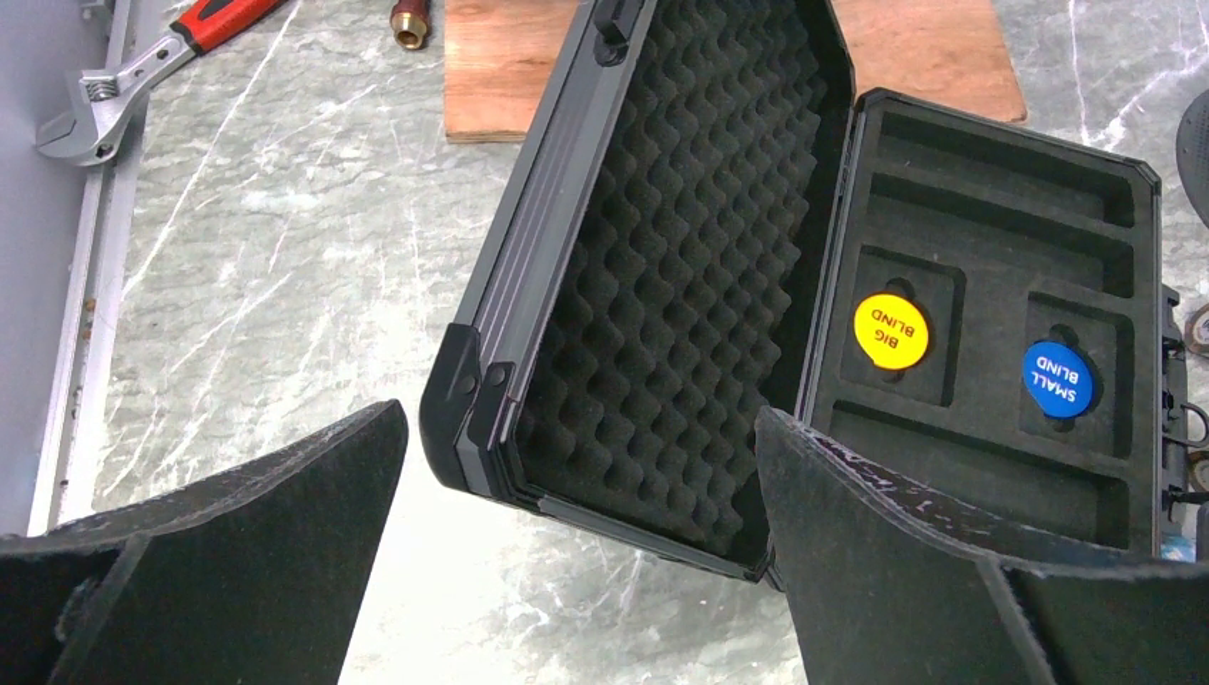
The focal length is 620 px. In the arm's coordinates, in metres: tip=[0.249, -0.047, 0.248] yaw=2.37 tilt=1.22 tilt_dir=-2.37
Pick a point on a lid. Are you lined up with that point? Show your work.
Lid: at (669, 286)
Going straight down, the gripper lands at: (568, 465)
Gap right in the image ~ 0.044 m
Gap up in the image ~ 0.083 m
Image right, in the arm's axes = (cos(yaw), sin(yaw)) = (cos(2.37), sin(2.37)) = (-0.717, 0.697)
Image up, in the arm's axes = (-sin(yaw), cos(yaw)) = (-0.697, -0.717)
Move = gap right * image right + gap up * image up = 0.044 * (-0.717, 0.697) + 0.083 * (-0.697, -0.717) = (-0.089, -0.029) m
Goal = tip + move = (0.249, -0.047) + (-0.089, -0.029) = (0.160, -0.076) m
Length of the move = sqrt((-0.089)**2 + (-0.029)**2) = 0.094 m
Lined up (within 0.02 m)? 0.094 >= 0.02, so no
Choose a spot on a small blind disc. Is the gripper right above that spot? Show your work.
Small blind disc: at (1058, 378)
Going straight down, the gripper lands at: (568, 465)
Gap right in the image ~ 0.304 m
Gap up in the image ~ 0.074 m
Image right, in the arm's axes = (cos(yaw), sin(yaw)) = (cos(2.37), sin(2.37)) = (-0.717, 0.697)
Image up, in the arm's axes = (-sin(yaw), cos(yaw)) = (-0.697, -0.717)
Move = gap right * image right + gap up * image up = 0.304 * (-0.717, 0.697) + 0.074 * (-0.697, -0.717) = (-0.270, 0.159) m
Goal = tip + move = (0.249, -0.047) + (-0.270, 0.159) = (-0.021, 0.112) m
Length of the move = sqrt((-0.270)**2 + 0.159**2) = 0.313 m
Lined up (within 0.02 m)? 0.313 >= 0.02, so no
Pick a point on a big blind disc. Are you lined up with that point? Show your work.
Big blind disc: at (890, 331)
Going straight down, the gripper lands at: (568, 465)
Gap right in the image ~ 0.199 m
Gap up in the image ~ 0.102 m
Image right, in the arm's axes = (cos(yaw), sin(yaw)) = (cos(2.37), sin(2.37)) = (-0.717, 0.697)
Image up, in the arm's axes = (-sin(yaw), cos(yaw)) = (-0.697, -0.717)
Move = gap right * image right + gap up * image up = 0.199 * (-0.717, 0.697) + 0.102 * (-0.697, -0.717) = (-0.214, 0.066) m
Goal = tip + move = (0.249, -0.047) + (-0.214, 0.066) = (0.035, 0.019) m
Length of the move = sqrt((-0.214)**2 + 0.066**2) = 0.224 m
Lined up (within 0.02 m)? 0.224 >= 0.02, so no
